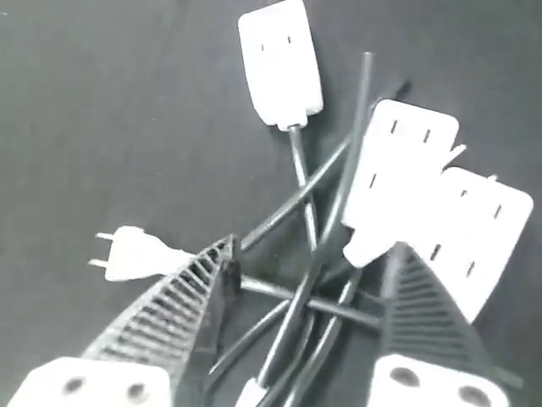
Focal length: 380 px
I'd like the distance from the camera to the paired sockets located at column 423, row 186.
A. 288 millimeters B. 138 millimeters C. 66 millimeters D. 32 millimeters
B. 138 millimeters

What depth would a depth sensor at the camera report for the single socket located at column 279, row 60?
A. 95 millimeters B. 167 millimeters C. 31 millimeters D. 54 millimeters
B. 167 millimeters

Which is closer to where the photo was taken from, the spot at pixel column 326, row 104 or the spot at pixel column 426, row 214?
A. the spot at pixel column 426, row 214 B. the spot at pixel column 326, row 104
A. the spot at pixel column 426, row 214

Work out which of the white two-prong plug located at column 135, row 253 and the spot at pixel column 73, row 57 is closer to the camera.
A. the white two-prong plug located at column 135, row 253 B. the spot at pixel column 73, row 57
A. the white two-prong plug located at column 135, row 253

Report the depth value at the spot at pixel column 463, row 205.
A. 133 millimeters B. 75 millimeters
A. 133 millimeters

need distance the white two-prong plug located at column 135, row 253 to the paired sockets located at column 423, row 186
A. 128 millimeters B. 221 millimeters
A. 128 millimeters

